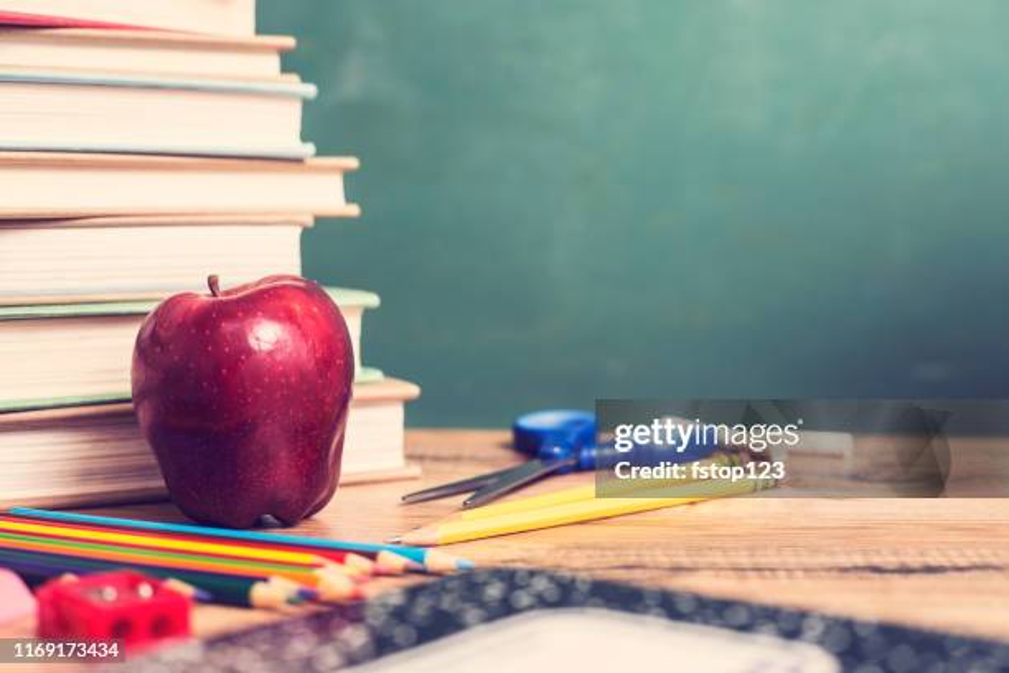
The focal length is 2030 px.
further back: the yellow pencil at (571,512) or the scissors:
the scissors
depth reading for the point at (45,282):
72.1 centimeters
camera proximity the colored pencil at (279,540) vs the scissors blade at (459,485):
the colored pencil
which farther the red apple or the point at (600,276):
the point at (600,276)
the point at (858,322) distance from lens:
91.4 centimeters
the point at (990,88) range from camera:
89.4 centimeters
